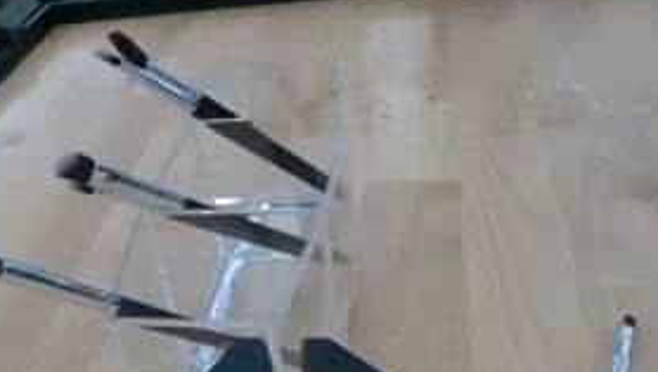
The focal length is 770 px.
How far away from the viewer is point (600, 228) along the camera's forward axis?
36.2cm

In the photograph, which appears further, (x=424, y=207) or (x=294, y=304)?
(x=424, y=207)

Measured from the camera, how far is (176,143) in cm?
46.6

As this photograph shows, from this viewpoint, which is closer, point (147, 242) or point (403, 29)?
point (147, 242)

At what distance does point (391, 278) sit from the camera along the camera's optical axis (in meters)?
0.345

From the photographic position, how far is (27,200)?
1.403ft

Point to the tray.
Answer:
[254, 259]

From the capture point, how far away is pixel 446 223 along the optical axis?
0.375 metres

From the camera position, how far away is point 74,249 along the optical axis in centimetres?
38.3

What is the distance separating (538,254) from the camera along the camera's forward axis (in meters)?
0.351

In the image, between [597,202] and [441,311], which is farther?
[597,202]

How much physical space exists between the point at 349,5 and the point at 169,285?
1.112 ft

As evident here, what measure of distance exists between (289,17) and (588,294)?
0.367 m

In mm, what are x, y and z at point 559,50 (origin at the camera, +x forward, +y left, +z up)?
(515, -141, 84)

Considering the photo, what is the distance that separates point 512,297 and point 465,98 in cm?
17.7

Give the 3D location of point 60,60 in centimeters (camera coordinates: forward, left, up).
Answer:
(60.0, 21.7, 10.2)

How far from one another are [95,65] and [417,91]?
0.832 ft

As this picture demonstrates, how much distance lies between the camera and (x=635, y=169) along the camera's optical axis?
0.399m
